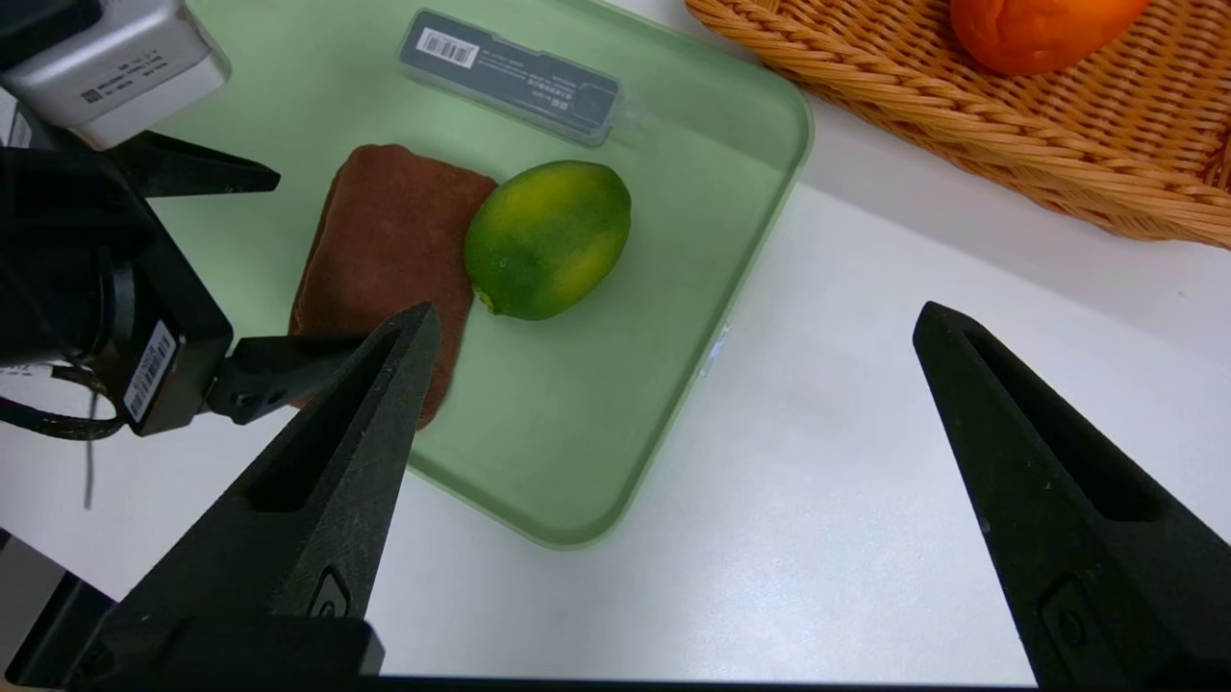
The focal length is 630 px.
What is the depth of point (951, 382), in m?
0.105
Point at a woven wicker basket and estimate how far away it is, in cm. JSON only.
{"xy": [1032, 123], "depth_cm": 23.5}
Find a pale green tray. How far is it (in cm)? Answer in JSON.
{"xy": [536, 445], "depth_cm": 32.3}
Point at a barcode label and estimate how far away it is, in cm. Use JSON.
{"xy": [450, 49], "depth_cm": 33.9}
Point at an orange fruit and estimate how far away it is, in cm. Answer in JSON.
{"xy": [1027, 37], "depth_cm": 27.2}
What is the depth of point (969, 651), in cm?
29.2
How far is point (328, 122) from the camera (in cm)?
35.7
